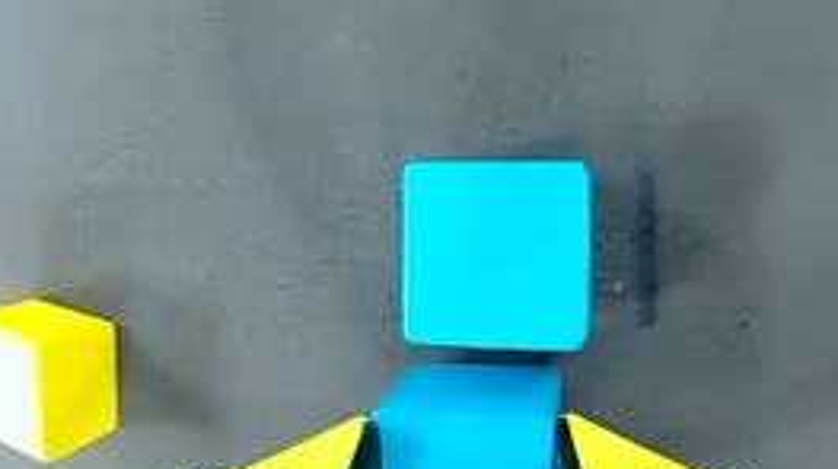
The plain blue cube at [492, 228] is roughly 3.0 centimeters across.
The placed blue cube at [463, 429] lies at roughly 9.9 centimeters from the camera.
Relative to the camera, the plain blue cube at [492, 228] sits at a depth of 10.5 centimeters.
